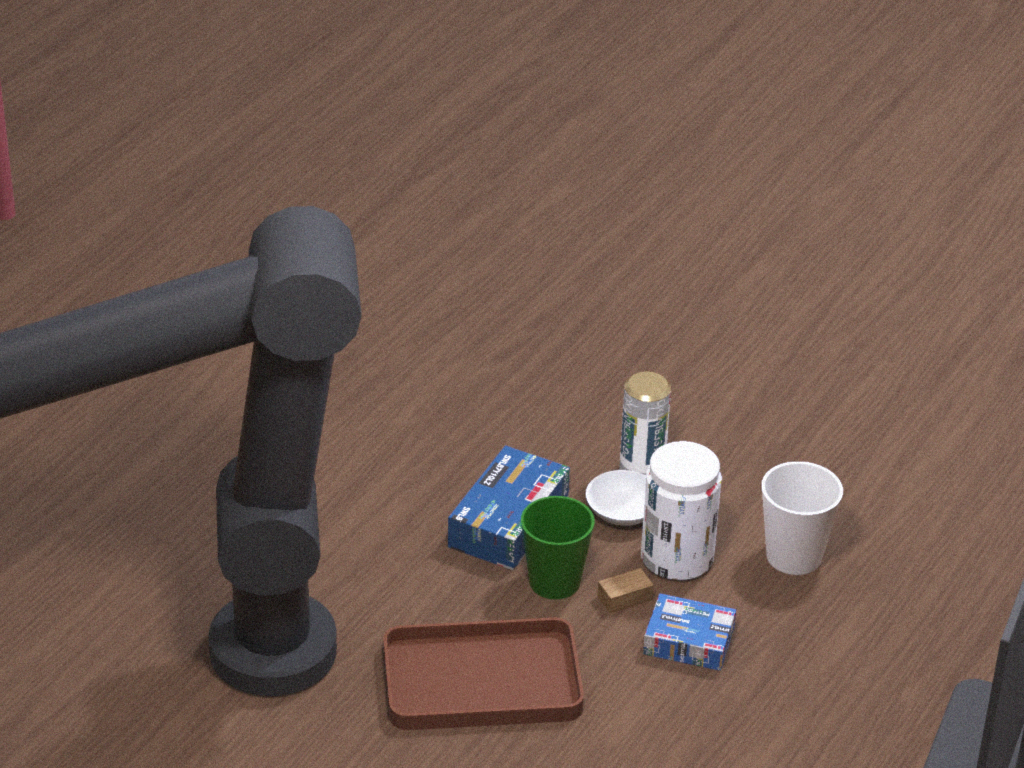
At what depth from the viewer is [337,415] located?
10.496ft

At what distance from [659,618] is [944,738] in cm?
33.0

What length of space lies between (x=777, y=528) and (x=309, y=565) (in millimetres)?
547

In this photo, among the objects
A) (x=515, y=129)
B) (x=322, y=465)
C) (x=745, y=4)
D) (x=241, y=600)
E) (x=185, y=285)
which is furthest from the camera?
(x=745, y=4)

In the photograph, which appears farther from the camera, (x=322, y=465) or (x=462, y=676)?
(x=322, y=465)

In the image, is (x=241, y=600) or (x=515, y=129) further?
(x=515, y=129)

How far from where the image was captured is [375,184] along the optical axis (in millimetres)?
3581

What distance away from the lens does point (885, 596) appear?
297.4cm

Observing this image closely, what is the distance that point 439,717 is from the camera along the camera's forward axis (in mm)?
2790

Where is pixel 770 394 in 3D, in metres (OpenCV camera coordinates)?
(0.313, 0.013, 3.249)

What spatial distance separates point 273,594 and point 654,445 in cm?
53.6

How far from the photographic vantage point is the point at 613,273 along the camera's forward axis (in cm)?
343.6

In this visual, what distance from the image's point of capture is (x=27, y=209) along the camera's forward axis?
351.7cm

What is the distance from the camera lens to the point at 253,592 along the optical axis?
108.18 inches

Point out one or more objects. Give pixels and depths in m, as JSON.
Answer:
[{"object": "box", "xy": [503, 506], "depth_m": 3.007}, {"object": "jar", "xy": [681, 510], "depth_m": 2.915}]

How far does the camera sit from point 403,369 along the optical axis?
128.78 inches

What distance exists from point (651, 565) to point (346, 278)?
0.62 metres

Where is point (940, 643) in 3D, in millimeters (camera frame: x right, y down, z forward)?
(465, 282, 2917)
